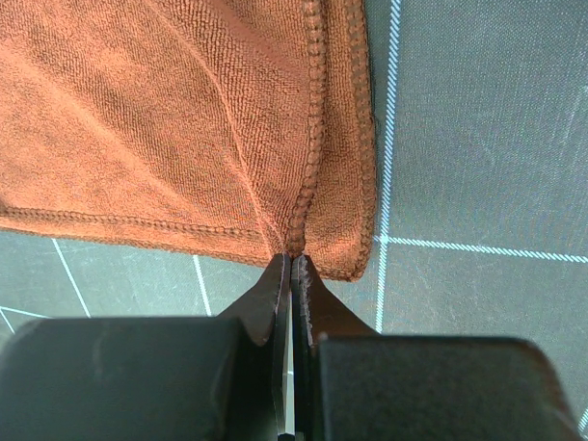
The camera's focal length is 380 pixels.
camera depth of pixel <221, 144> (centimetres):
17
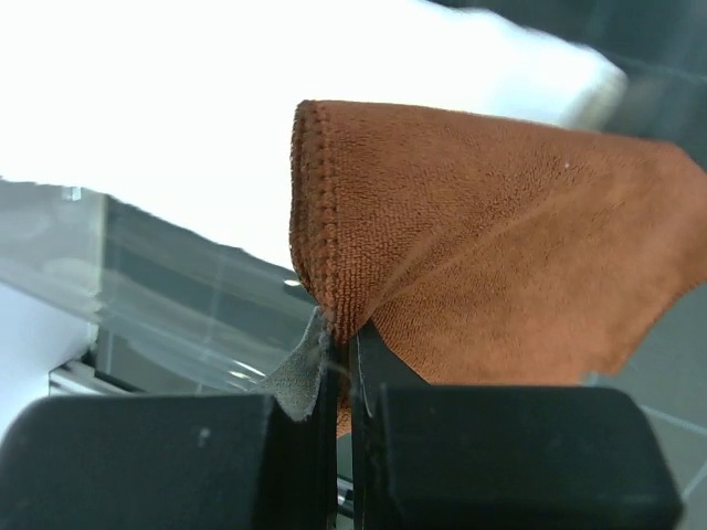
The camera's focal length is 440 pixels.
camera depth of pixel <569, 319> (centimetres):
19
